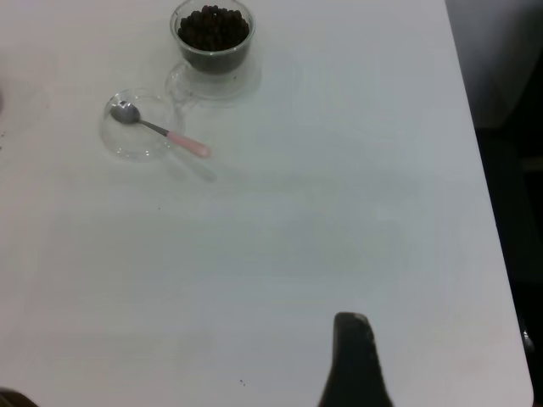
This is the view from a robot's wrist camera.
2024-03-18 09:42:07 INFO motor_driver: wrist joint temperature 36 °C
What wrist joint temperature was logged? The logged wrist joint temperature was 36 °C.
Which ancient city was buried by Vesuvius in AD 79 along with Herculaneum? Pompeii
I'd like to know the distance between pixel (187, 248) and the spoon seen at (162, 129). 0.142 metres
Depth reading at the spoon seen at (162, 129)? 0.548 metres
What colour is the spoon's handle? Pink
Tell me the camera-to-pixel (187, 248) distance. 0.487 metres
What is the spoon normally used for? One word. Eating
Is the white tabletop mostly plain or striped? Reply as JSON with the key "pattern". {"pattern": "plain"}
